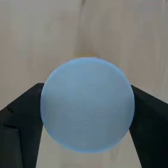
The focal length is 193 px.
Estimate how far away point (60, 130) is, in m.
0.089
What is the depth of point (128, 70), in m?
0.214
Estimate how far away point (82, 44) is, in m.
0.210
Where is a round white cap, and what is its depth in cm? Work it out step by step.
Pixel: (87, 104)
Edges: (87, 57), (87, 152)
Span in the image = 152 - 57 = 95 px
Physical span ≈ 4.4 cm
Depth = focal length * physical span / span in the image = 193 * 4.4 / 95 = 8.9 cm
